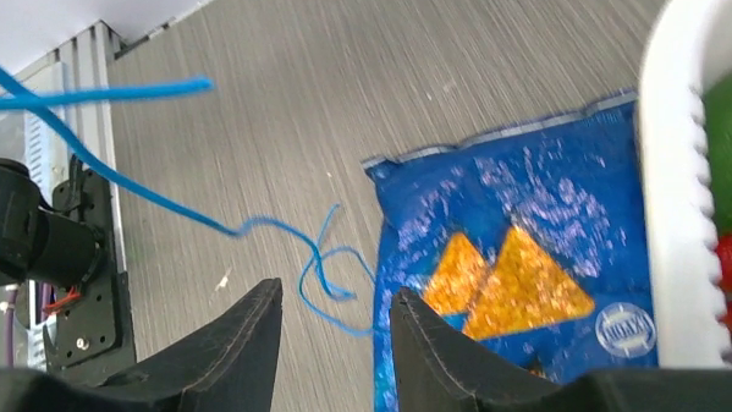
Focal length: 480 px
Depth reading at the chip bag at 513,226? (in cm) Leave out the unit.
29.6
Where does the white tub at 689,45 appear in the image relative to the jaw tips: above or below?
above
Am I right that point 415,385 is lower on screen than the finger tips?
yes
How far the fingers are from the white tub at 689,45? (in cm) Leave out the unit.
16.2
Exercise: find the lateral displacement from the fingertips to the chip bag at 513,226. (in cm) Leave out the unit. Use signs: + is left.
-10.8
